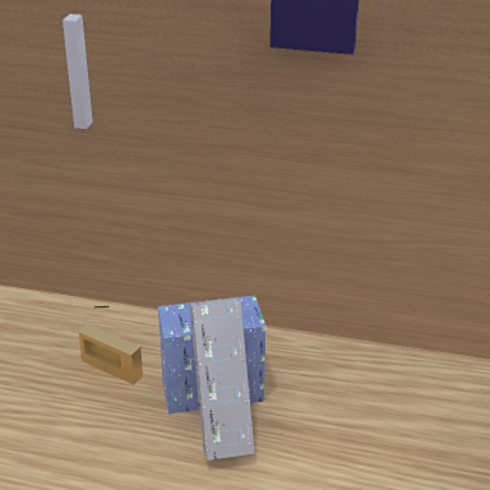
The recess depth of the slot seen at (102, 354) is 1cm.
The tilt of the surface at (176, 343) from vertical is 1°.
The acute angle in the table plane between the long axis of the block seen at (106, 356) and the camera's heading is 59°.
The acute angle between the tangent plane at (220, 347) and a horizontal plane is 60°.
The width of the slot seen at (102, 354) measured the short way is 3cm.
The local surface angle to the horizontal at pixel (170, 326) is 1°.
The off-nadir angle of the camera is 57°.
